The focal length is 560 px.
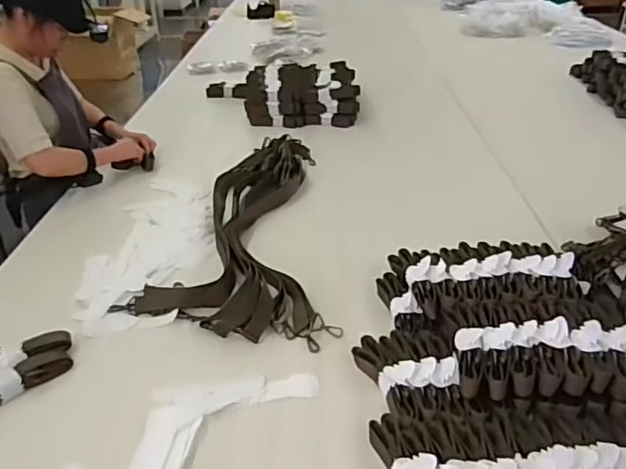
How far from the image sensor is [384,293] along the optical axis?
1121 millimetres

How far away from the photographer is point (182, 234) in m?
1.357

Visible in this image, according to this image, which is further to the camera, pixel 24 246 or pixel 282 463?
pixel 24 246

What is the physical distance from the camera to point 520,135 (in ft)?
6.721

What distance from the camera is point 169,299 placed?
1129 mm

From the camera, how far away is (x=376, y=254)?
1.256 meters

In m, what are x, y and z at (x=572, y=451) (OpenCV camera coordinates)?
(0.348, 0.291, 0.755)

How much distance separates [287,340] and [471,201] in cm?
69.2

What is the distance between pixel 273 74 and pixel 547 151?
103.2cm

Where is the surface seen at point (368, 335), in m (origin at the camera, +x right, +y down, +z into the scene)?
(0.099, 0.180, 1.006)

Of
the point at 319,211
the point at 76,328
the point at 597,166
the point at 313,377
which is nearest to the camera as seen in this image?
the point at 313,377

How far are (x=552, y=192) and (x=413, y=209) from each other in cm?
46.2

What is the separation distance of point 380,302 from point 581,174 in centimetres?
94.4

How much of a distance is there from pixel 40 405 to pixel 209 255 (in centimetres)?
48.7

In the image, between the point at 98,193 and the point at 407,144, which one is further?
the point at 407,144

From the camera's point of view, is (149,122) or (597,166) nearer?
(597,166)

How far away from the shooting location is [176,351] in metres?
1.013

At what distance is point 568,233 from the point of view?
53.04 inches

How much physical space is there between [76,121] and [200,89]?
88.9cm

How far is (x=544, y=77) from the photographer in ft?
8.660

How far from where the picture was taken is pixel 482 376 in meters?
0.863

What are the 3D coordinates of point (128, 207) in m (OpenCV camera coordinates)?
(-0.480, -0.070, 1.469)

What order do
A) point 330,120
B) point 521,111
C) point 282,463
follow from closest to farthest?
point 282,463
point 330,120
point 521,111
